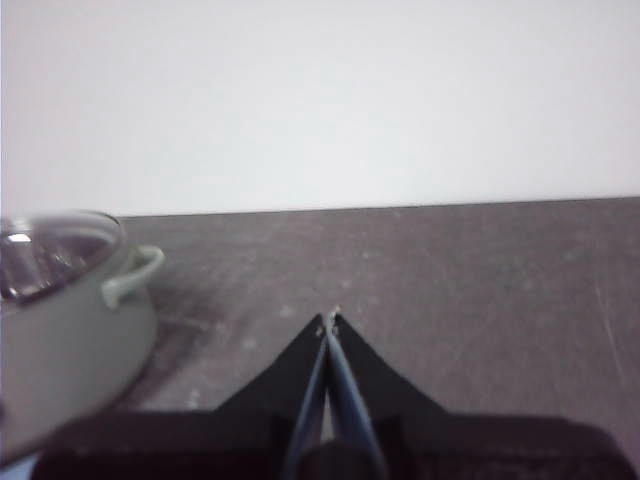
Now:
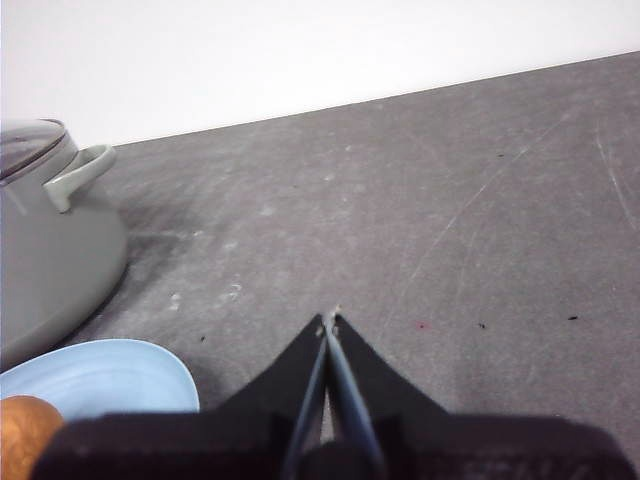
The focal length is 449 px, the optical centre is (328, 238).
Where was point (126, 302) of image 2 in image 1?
[148, 392]
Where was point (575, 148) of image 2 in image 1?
[576, 292]
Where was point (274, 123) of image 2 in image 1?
[298, 216]
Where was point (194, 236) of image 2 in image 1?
[216, 329]
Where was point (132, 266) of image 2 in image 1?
[156, 353]
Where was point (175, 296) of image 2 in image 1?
[194, 392]
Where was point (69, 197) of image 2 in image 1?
[120, 298]
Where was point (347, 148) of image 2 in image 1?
[365, 255]
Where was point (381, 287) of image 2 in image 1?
hidden
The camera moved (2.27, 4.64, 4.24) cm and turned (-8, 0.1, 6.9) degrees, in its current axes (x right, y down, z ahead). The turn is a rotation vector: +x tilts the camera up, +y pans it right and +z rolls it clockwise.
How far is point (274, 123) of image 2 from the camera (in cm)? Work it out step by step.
Same point in image 1: (298, 216)
Lens distortion: small
Without the rotation = (298, 216) rotated by (8, -0.1, -6.9) degrees = (290, 156)
Shift in y = 156 - 123 = 33 px
Pixels from centre = 156 - 238 = -82 px
Depth = (focal length * move down - pixels from centre * move ahead) / shift = (449 * 4.64 - (-82) * 4.24) / 33 = (2083.36 - (-347.68)) / 33 = 2431.04 / 33 = 73.7 cm
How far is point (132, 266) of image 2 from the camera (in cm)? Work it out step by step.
Same point in image 1: (156, 353)
Lens distortion: small
Without the rotation = (156, 353) rotated by (8, -0.1, -6.9) degrees = (171, 307)
Shift in y = 307 - 266 = 41 px
Pixels from centre = 307 - 238 = 69 px
Depth = (focal length * move down - pixels from centre * move ahead) / shift = (449 * 4.64 - 69 * 4.24) / 41 = (2083.36 - 292.56) / 41 = 1790.8 / 41 = 43.7 cm
